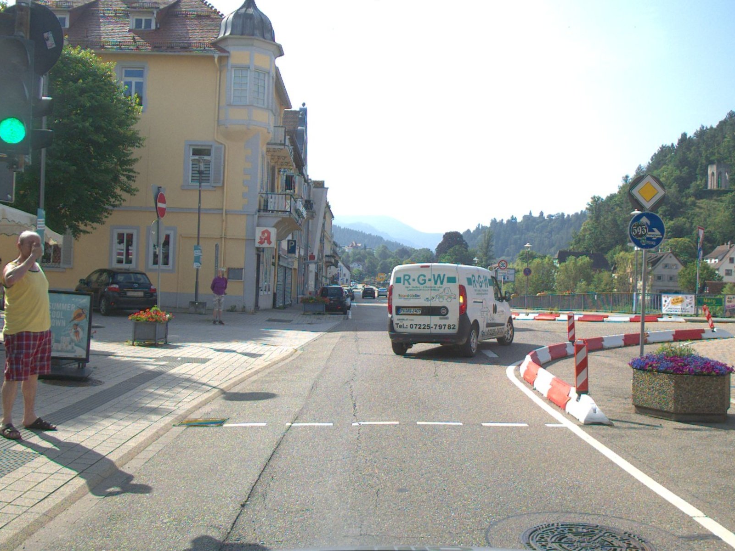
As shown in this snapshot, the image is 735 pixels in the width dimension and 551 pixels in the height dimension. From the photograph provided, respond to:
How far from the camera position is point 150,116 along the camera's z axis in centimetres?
3179

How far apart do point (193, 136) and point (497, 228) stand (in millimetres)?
21281

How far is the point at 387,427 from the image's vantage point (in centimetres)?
773

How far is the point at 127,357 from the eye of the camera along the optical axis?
1320cm

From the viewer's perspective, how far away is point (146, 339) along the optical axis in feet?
52.5

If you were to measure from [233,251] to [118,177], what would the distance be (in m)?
5.51

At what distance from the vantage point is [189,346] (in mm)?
15875

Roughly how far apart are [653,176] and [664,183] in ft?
0.69

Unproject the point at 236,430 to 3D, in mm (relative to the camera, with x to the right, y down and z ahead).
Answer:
(-1336, 1512, 7609)

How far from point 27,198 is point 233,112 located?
9.71 meters

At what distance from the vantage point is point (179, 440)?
7270 millimetres

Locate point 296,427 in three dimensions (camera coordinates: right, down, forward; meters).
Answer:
(-0.73, 1.50, 7.69)

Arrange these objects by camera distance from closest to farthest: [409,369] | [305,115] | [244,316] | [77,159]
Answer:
1. [409,369]
2. [77,159]
3. [244,316]
4. [305,115]

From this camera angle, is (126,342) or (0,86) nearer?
(0,86)

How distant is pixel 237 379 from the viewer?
11.5m

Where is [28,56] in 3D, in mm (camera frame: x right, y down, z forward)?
(-2617, -1611, 5733)

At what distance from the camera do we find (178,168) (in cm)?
3170

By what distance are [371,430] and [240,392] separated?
3354 millimetres

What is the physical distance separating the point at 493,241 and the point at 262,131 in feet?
63.2

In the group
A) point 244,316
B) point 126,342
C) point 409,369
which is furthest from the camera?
point 244,316

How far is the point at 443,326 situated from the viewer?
14703 millimetres

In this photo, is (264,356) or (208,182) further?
(208,182)

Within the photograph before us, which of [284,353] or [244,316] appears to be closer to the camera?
[284,353]
